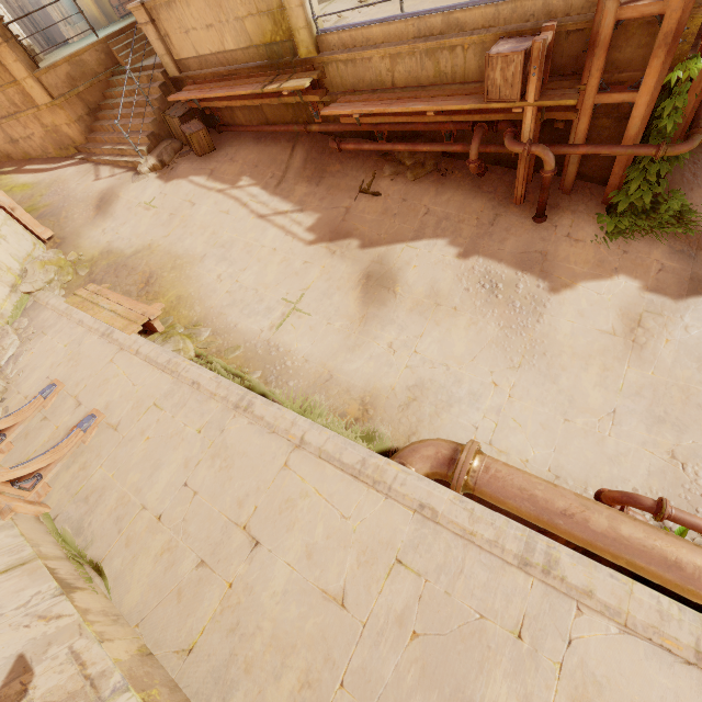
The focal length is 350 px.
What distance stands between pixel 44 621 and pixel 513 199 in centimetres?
891

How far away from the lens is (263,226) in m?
8.28

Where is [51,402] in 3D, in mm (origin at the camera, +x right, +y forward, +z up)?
(-5075, 5938, -863)

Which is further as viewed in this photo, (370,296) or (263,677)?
(370,296)

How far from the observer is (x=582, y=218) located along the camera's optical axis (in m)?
6.49

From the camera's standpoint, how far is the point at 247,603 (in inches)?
137

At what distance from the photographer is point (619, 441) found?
16.2 feet

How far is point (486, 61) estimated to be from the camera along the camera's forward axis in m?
5.37

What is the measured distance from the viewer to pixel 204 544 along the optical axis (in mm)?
3934

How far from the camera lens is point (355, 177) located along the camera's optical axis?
8242mm

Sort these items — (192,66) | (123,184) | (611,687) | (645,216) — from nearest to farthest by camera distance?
1. (611,687)
2. (645,216)
3. (192,66)
4. (123,184)

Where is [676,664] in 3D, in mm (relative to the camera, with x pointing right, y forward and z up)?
(2354, 2541, -2267)

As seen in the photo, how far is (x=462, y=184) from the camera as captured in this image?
734cm

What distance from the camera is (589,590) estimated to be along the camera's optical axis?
2.85 meters

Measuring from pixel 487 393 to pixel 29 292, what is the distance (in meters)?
10.3

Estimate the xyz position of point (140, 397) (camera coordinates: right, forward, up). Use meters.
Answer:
(-3.28, 5.48, -0.73)

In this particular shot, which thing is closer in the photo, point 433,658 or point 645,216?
point 433,658

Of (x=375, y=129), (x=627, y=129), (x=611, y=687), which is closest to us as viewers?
(x=611, y=687)

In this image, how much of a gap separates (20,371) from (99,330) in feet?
5.60

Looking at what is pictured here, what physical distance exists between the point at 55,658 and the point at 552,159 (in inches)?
341

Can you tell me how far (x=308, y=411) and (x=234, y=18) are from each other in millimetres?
8636

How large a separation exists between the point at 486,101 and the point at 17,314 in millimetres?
10437
